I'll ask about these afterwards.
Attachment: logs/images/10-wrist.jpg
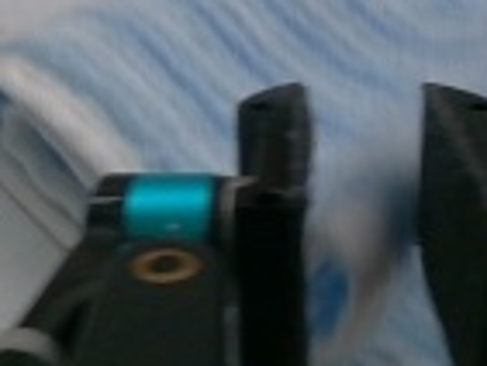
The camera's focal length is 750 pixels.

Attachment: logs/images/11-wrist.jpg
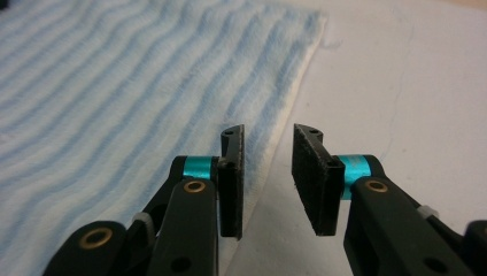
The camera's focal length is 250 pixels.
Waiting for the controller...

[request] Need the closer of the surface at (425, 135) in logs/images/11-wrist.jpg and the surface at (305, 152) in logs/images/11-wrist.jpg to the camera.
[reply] surface at (305, 152) in logs/images/11-wrist.jpg
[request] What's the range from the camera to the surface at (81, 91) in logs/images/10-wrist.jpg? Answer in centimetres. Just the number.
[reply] 14.7
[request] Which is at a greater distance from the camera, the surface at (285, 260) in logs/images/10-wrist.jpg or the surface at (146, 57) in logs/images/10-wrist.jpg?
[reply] surface at (146, 57) in logs/images/10-wrist.jpg
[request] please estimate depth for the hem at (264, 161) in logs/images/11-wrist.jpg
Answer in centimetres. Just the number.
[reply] 13.3
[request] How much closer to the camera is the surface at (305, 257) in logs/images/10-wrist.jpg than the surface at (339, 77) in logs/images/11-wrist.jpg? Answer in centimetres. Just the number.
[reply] 8.0
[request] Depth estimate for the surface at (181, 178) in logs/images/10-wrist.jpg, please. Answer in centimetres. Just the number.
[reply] 8.5
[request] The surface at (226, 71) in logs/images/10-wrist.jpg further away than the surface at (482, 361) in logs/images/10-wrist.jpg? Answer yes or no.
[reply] Yes
